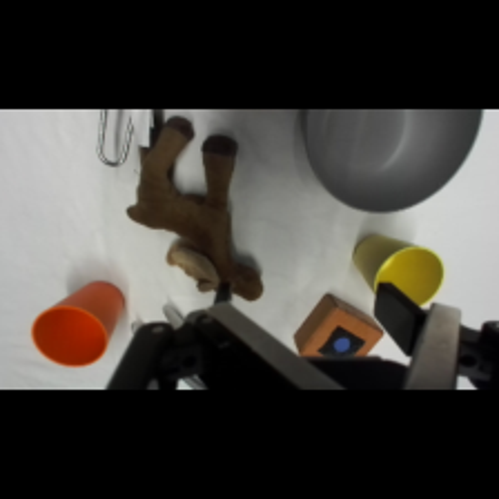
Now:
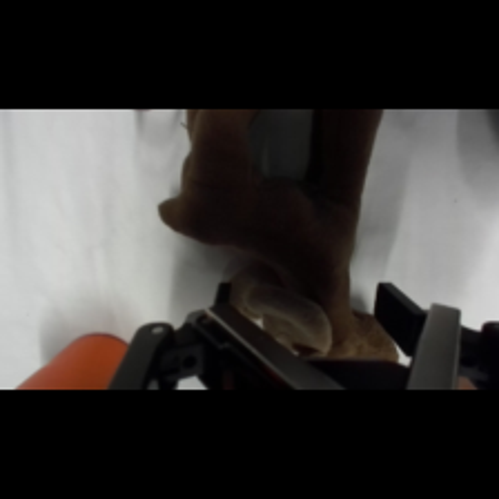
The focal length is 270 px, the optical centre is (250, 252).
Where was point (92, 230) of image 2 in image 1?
[94, 221]
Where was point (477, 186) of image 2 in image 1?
[310, 194]
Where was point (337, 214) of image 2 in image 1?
[212, 213]
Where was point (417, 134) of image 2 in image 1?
[270, 167]
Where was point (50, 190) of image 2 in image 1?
[70, 200]
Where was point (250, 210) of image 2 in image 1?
[169, 211]
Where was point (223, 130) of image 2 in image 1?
[153, 175]
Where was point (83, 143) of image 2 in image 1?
[88, 175]
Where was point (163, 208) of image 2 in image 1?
[129, 210]
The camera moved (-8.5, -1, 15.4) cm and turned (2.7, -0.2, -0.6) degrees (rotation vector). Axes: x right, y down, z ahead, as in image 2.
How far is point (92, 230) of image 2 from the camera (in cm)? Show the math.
In image 1: (94, 221)
Lens distortion: small
Corrected for the turn = (94, 221) rotated by (-2.7, 0.2, 0.6) degrees = (96, 232)
Parallax in x = 96 − 92 = 4 px, too small to triangulate
Depth by eye ≈ 18.6 cm
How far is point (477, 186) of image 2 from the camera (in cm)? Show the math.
In image 1: (310, 194)
Lens distortion: small
Corrected for the turn = (310, 194) rotated by (-2.7, 0.2, 0.6) degrees = (311, 208)
Parallax in x = 311 − 477 = -166 px
Pixels from centre = 311 − 250 = 61 px
Depth = (focal length × move right − pixels from centre × move ahead) ÷ parallax = (270 × (-8.5) − 61 × 15.4) ÷ (-166) = (-2295 − 939.4) ÷ (-166) = -3234.4 ÷ (-166) = 19.5 cm
